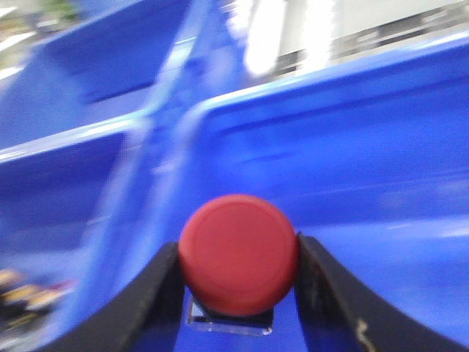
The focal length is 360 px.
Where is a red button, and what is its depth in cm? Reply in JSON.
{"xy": [238, 246], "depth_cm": 11.1}
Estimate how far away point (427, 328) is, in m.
0.07
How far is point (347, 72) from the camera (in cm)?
28.6
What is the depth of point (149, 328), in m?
0.07
